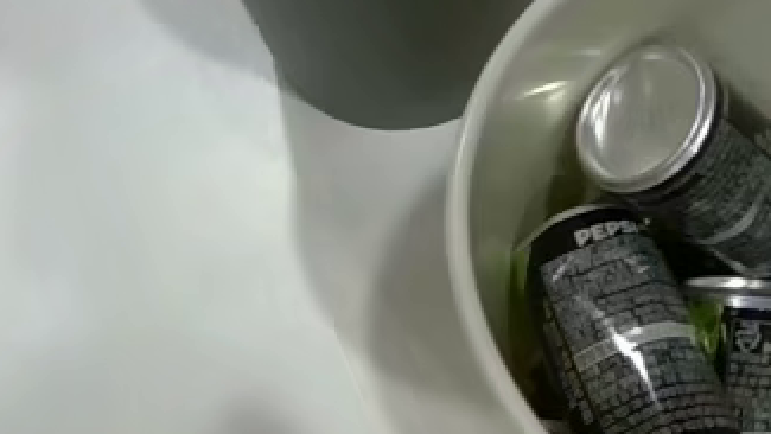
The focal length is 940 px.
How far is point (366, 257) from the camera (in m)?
0.49
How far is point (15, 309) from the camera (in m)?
0.49
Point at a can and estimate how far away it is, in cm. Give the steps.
Pixel: (663, 133)
Endpoints: (659, 222), (758, 112)
Span in pixels = √((758 − 659)² + (222 − 112)²) = 148 px
Actual span ≈ 5.1 cm
Depth = focal length × actual span ÷ span in pixels = 940 × 5.1 ÷ 148 = 32.4 cm
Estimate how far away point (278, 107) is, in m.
0.52
